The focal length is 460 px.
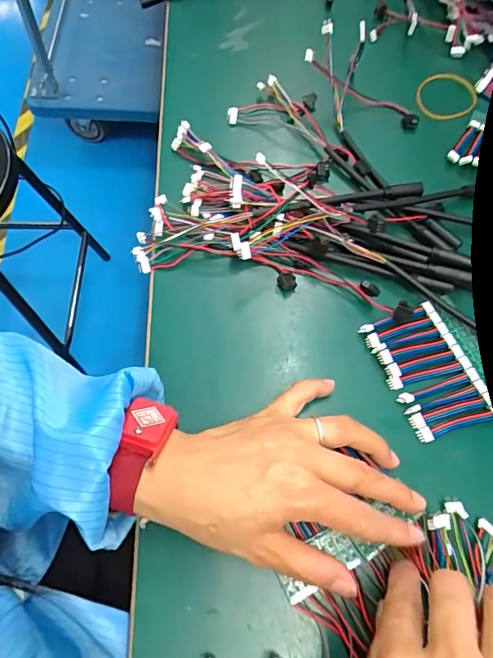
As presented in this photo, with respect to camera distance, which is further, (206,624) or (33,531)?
(33,531)

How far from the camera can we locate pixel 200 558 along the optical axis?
0.28 metres

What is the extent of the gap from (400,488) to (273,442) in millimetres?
86

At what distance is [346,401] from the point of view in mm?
325

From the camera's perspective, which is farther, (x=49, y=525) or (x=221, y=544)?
(x=49, y=525)

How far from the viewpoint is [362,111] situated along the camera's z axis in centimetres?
45.2

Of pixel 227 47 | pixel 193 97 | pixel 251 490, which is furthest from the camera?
pixel 193 97

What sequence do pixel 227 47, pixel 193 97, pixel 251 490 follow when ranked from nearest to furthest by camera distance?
pixel 251 490
pixel 227 47
pixel 193 97

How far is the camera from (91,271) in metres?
1.34

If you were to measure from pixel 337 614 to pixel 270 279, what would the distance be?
0.750 feet

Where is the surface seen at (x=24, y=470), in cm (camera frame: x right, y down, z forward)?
(-12.1, 7.7, 25.0)

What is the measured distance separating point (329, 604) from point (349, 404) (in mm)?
124

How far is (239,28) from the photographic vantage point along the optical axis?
1.640ft

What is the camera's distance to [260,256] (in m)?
0.37

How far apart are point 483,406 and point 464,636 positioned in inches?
6.32

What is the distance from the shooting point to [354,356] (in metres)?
0.34

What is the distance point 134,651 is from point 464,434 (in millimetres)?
246

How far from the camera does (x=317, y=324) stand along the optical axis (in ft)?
1.14

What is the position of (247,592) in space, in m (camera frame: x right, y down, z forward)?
(0.001, 0.155, 0.270)

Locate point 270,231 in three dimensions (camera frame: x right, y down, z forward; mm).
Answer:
(19, -77, 363)

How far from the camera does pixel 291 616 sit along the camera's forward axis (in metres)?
0.27

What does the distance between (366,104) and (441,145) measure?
8.4 centimetres

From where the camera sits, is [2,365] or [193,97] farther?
[193,97]
